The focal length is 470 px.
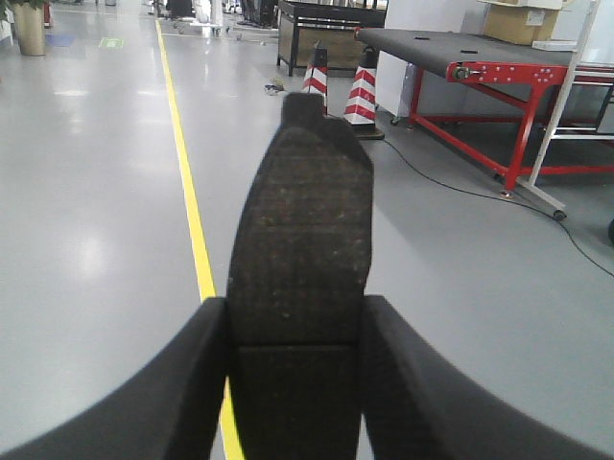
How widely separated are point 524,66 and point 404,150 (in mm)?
1136

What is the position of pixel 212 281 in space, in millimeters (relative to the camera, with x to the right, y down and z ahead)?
(-325, 274, 1836)

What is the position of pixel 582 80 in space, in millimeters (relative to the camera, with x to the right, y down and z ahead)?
(1517, -691, 2517)

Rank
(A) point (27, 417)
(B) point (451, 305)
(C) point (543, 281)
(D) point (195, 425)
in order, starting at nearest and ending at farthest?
(D) point (195, 425), (A) point (27, 417), (B) point (451, 305), (C) point (543, 281)

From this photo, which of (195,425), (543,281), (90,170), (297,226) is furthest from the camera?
(90,170)

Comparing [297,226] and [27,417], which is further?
[27,417]

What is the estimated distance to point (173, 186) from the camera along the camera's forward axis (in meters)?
2.544

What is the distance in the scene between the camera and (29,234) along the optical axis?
2004 mm

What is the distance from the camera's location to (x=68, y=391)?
131.6 cm

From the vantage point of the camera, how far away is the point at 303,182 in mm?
119

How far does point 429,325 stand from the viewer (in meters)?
1.735

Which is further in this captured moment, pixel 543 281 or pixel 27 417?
pixel 543 281

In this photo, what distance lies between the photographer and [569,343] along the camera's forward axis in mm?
1721

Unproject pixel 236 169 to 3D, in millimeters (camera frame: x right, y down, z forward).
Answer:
(-361, -253, 2852)

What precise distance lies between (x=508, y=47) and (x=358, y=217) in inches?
135.37

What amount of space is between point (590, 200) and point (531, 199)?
42.4 cm

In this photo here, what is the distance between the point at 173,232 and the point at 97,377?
84.6cm

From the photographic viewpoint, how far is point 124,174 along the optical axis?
262.4 centimetres

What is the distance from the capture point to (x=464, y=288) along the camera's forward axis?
1.969m

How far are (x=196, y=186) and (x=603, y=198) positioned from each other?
8.252 feet

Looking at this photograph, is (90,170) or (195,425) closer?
(195,425)

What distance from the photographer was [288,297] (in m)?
0.114

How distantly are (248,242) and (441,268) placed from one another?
209.9 cm
